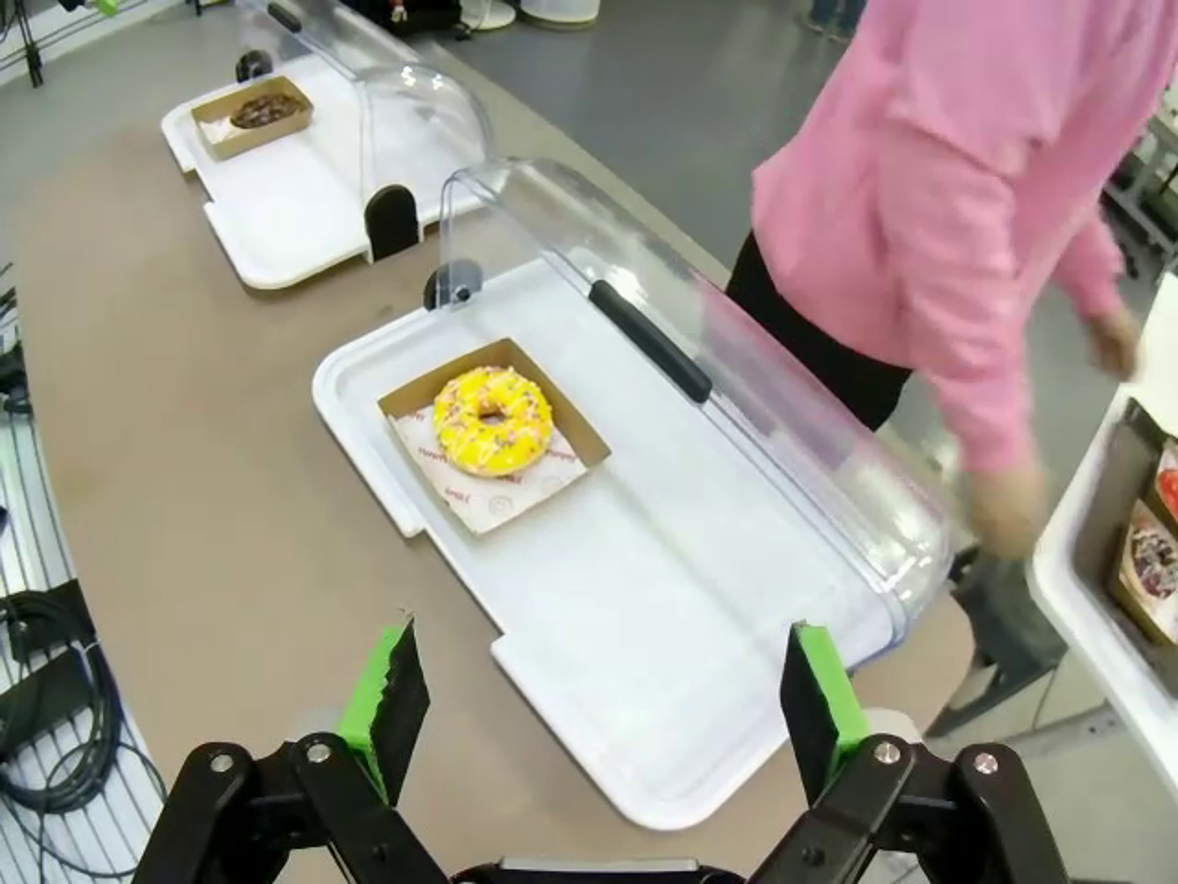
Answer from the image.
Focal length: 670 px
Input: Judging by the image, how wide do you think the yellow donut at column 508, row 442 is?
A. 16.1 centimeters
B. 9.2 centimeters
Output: B. 9.2 centimeters
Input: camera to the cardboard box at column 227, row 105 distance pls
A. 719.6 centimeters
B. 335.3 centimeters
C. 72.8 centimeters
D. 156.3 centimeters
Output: C. 72.8 centimeters
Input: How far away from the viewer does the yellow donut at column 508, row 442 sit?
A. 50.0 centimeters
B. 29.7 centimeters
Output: A. 50.0 centimeters
